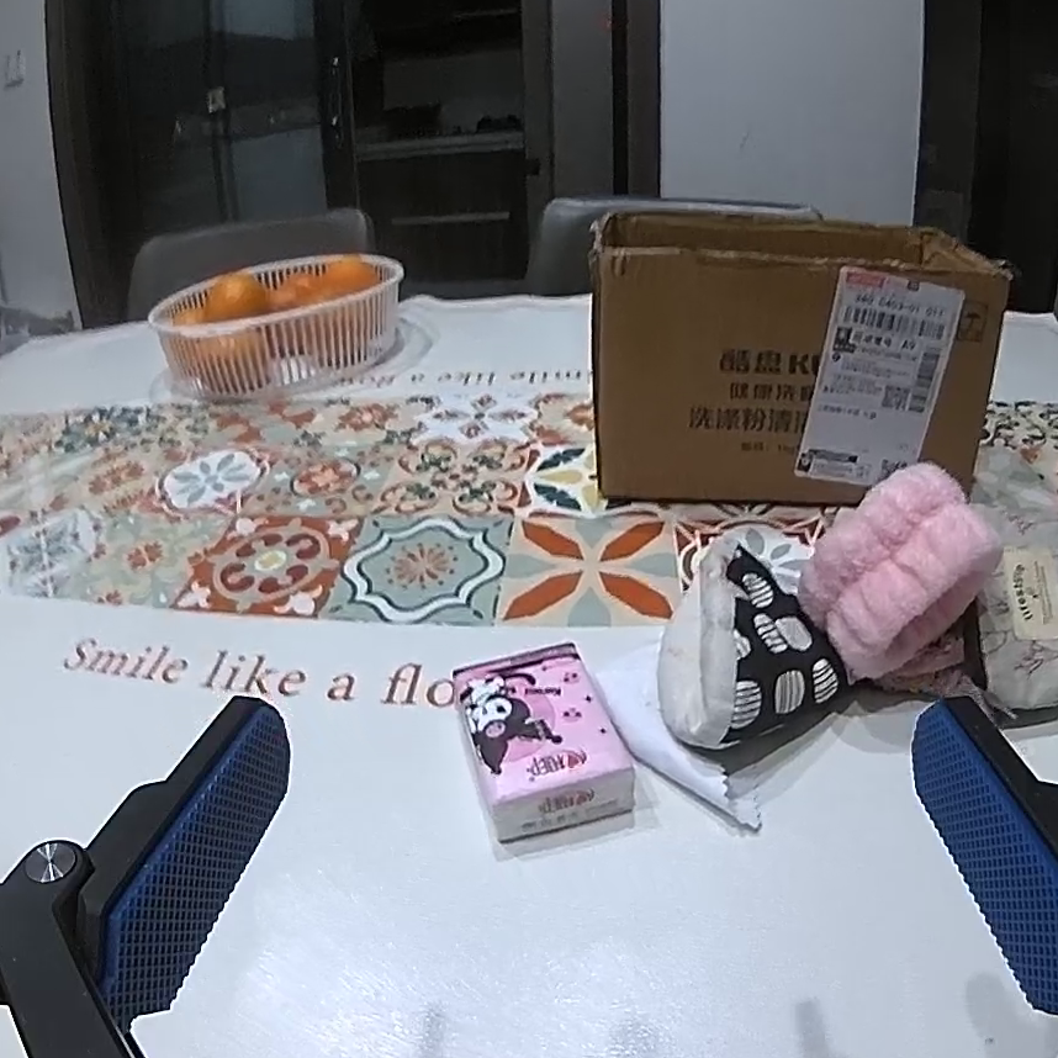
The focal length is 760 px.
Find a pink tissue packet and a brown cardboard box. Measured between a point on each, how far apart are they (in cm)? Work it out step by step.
Pink tissue packet: pixel (550, 758), depth ≈ 25.1 cm
Brown cardboard box: pixel (715, 307), depth ≈ 39.0 cm
Gap in the image plane ≈ 20.4 cm
Depth gap = 39.0 - 25.1 = 13.9 cm
Total distance = √(gap in the image plane² + depth gap²) = √(20.4² + 13.9²) = 24.7 cm
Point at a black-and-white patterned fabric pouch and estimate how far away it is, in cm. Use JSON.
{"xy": [742, 664], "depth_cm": 26.3}
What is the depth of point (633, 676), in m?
0.325
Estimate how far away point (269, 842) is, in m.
0.243
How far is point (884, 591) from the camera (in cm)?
27.3
